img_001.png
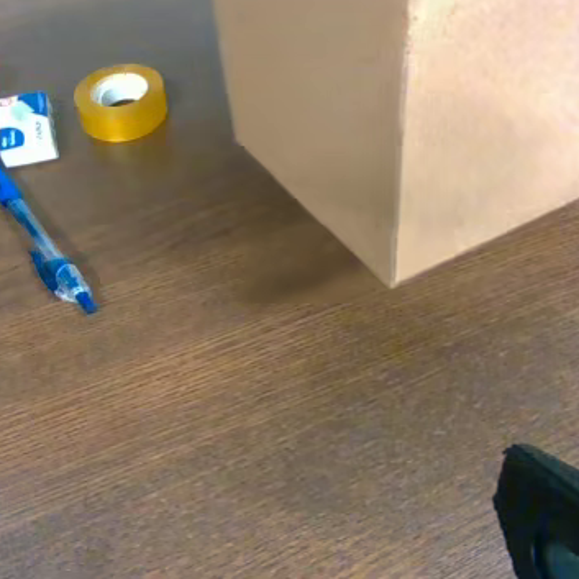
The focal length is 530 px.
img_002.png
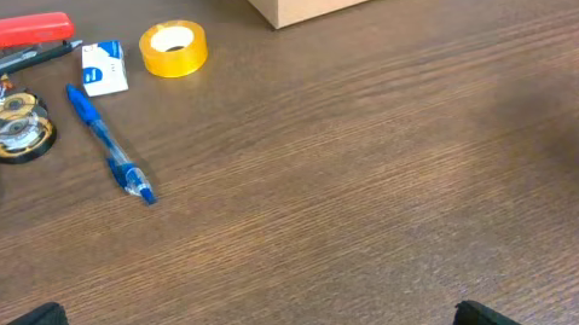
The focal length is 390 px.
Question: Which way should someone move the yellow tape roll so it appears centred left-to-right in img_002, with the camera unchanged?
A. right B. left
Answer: A

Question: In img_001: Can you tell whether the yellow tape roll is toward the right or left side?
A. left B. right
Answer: A

